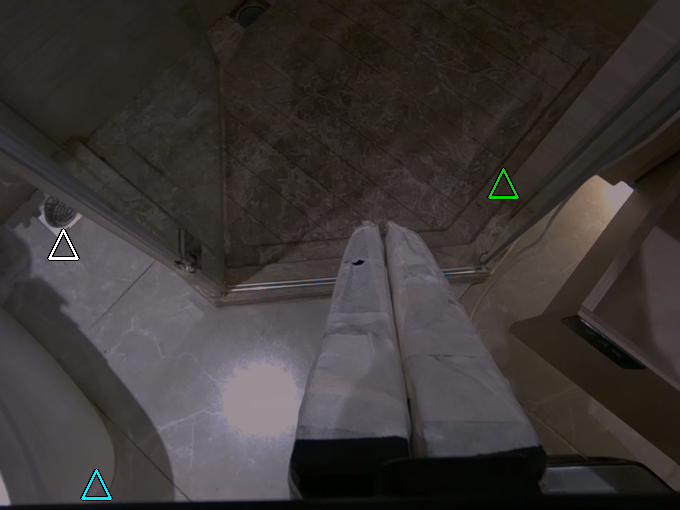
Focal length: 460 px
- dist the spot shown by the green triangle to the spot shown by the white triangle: 105.2 centimetres
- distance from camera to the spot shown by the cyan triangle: 88.0 centimetres
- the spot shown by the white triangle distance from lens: 109.5 centimetres
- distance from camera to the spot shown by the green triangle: 109.6 centimetres
